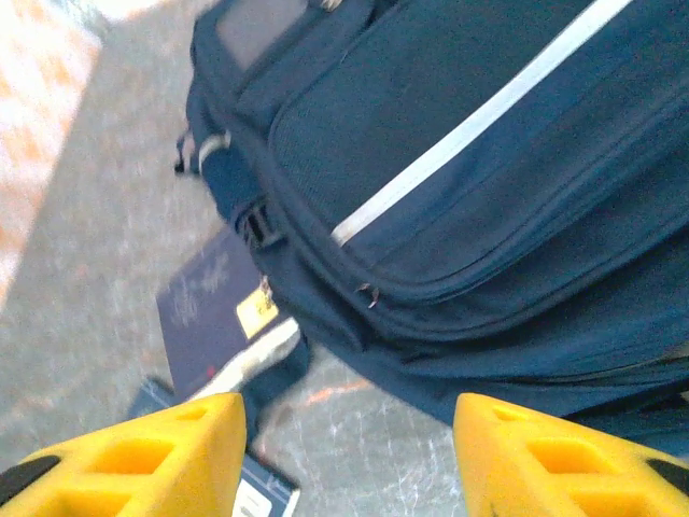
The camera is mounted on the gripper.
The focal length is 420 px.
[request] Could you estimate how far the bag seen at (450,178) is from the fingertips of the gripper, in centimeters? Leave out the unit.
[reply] 12.6
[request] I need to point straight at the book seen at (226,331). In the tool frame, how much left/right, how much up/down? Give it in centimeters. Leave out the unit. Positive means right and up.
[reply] (-10.1, -13.5)
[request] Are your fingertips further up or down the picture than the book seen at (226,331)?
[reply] down
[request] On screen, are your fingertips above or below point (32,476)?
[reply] above
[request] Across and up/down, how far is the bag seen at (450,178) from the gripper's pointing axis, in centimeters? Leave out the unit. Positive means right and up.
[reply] (4.5, 2.1)
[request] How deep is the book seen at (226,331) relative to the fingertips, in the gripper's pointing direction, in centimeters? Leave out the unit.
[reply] 21.5
